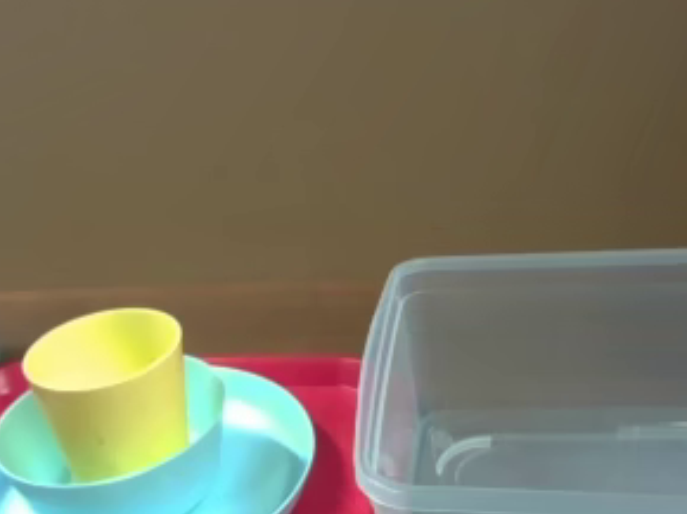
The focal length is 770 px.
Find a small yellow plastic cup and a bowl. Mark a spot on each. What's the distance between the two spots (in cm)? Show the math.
Small yellow plastic cup: pixel (105, 361), depth ≈ 37.6 cm
Bowl: pixel (122, 508), depth ≈ 34.6 cm
Difference across the image ≈ 6.5 cm
Depth difference = 37.6 - 34.6 = 3.0 cm
Distance = √(difference across the image² + depth difference²) = √(6.5² + 3.0²) = 7.2 cm
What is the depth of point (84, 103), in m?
0.615
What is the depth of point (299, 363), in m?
0.486
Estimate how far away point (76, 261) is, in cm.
67.6
